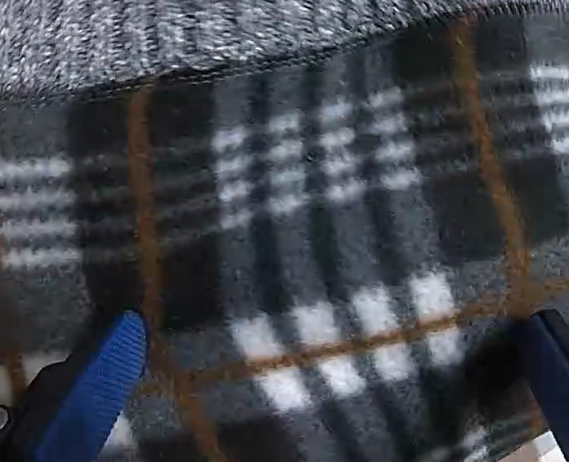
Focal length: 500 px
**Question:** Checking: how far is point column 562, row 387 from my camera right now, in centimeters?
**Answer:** 9.1

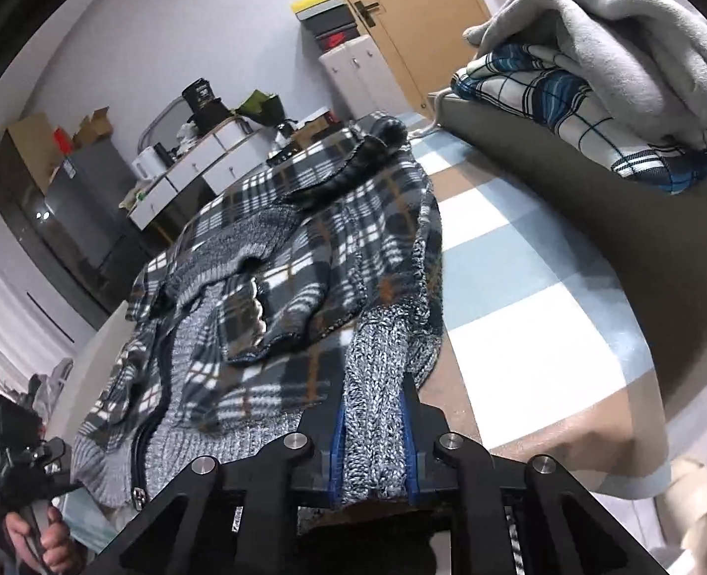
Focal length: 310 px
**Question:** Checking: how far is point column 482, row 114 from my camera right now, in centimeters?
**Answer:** 22.1

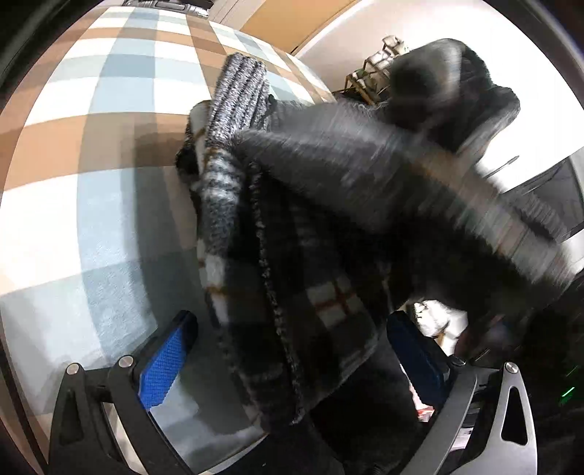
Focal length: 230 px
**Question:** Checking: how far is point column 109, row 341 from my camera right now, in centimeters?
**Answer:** 7.5

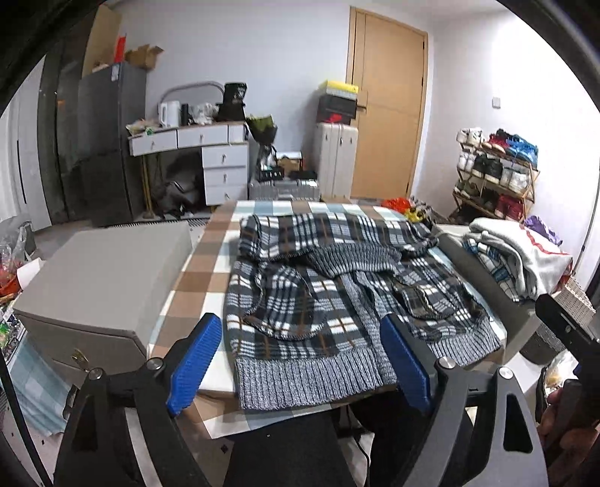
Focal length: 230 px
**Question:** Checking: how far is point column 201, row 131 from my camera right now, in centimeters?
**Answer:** 131.5

